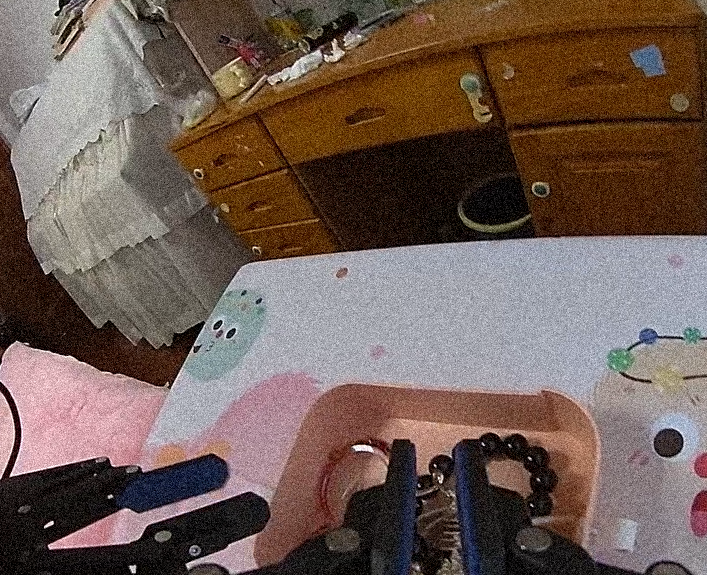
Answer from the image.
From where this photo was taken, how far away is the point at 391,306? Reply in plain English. 368mm.
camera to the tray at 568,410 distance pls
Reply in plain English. 197mm, roughly.
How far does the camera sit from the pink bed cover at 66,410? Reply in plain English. It's about 863mm away.
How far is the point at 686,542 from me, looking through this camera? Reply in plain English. The camera is 148mm from the point at 686,542.
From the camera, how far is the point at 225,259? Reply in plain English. That's 1359mm.
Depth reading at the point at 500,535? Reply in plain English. Close to 70mm.
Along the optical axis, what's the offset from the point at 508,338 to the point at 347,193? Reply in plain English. It's 840mm deeper.
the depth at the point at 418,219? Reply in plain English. 1352mm.
